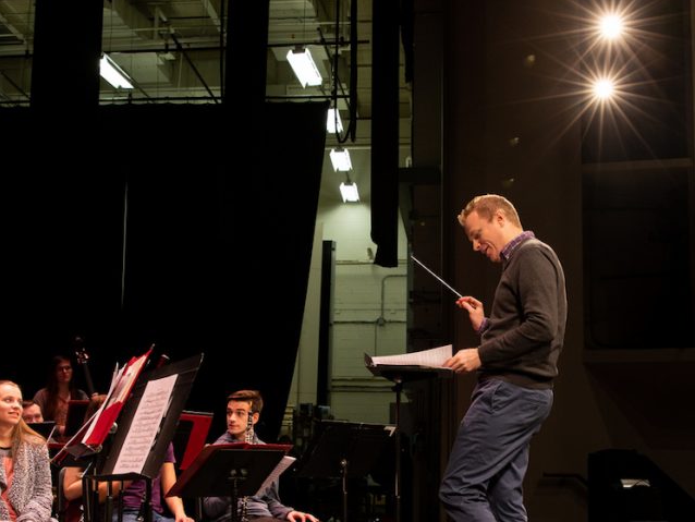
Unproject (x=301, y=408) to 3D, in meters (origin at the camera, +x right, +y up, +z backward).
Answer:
(-0.60, -1.91, -11.54)

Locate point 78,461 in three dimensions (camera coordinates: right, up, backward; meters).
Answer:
(-1.03, -0.77, -3.40)

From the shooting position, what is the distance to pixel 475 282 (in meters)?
4.87

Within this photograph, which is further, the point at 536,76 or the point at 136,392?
the point at 536,76

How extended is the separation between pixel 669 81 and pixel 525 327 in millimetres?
2231

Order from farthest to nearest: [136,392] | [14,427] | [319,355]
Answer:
[319,355]
[14,427]
[136,392]

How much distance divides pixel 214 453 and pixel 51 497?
934 mm

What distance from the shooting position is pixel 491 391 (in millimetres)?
2901

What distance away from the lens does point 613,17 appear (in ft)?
15.1

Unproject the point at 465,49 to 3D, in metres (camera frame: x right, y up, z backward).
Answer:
(0.66, 1.18, -4.98)

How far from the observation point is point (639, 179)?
14.7 feet

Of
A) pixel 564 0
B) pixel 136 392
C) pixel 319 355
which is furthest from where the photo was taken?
pixel 319 355

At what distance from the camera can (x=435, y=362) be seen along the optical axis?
3.28 metres

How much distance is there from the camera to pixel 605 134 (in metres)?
4.60

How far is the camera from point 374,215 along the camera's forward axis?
234 inches

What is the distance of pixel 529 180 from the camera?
15.4 feet

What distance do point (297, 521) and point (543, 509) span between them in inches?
50.1

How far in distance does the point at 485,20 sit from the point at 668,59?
100cm

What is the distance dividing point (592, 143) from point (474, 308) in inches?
62.3

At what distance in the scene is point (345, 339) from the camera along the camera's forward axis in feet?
48.5

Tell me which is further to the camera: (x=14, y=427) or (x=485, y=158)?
(x=485, y=158)

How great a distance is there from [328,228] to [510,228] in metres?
12.0

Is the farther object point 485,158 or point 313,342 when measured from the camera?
point 313,342
